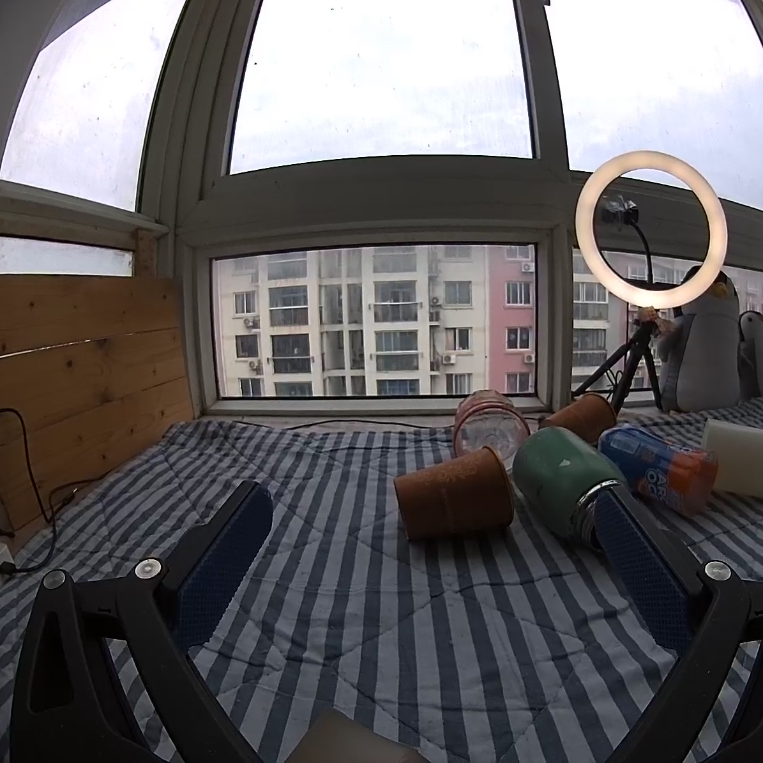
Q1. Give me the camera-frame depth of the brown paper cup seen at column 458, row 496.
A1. Estimated at 28.9 cm.

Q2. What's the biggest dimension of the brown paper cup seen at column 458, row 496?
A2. Roughly 8.7 cm.

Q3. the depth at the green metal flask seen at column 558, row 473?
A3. The green metal flask seen at column 558, row 473 sits about 29.5 cm away.

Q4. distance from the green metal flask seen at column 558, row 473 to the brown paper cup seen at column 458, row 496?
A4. Straight line: 8.1 cm.

